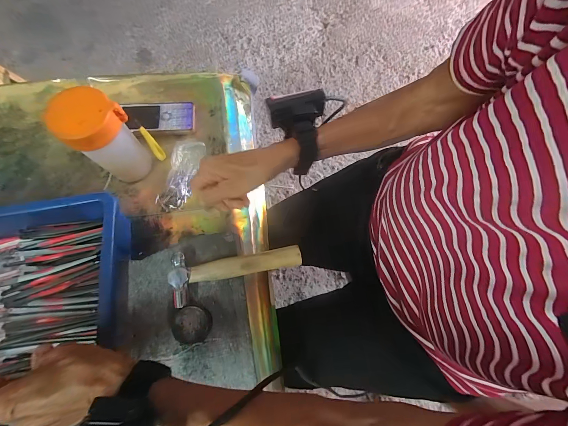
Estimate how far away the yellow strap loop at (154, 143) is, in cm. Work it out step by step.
Endpoints: (139, 128), (164, 160)
Actual span ≈ 5.8 cm
Span in pixels = √((164 − 139)² + (160 − 128)²) = 41 px
Focal length ≈ 270 px
Depth = focal length × actual span ÷ span in pixels = 270 × 5.8 ÷ 41 = 38.2 cm
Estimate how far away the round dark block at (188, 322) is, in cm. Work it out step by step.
Endpoints: (170, 324), (212, 324)
Actual span ≈ 4.6 cm
Span in pixels = 212 − 170 = 42 px
Depth = focal length × actual span ÷ span in pixels = 270 × 4.6 ÷ 42 = 29.6 cm
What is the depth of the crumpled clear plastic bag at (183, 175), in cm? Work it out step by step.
Endpoints: (194, 139), (167, 212)
Actual span ≈ 11.9 cm
Span in pixels = √((194 − 167)² + (212 − 139)²) = 78 px
Depth = focal length × actual span ÷ span in pixels = 270 × 11.9 ÷ 78 = 41.2 cm
